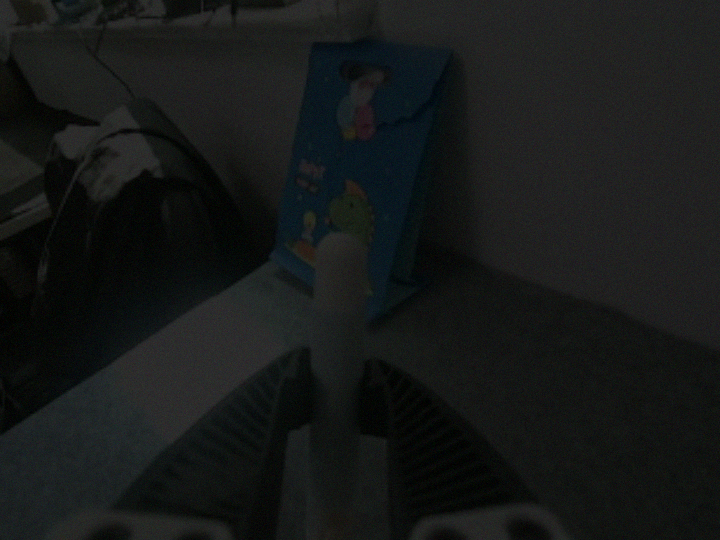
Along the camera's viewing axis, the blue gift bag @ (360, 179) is 51.1 cm out.
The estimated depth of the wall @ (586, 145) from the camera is 39.9 cm.
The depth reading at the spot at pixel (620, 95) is 36.1 cm.
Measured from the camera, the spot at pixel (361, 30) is 48.4 cm away.
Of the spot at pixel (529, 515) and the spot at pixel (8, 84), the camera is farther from the spot at pixel (8, 84).
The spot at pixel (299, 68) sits 60.0 cm from the camera.
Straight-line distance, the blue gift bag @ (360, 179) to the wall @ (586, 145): 21.2 cm.
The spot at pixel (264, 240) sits 95.5 cm from the camera.
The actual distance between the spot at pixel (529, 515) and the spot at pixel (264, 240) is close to 91.3 cm.
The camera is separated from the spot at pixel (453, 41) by 43.3 cm.
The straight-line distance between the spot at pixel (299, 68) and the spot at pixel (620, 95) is 37.2 cm.
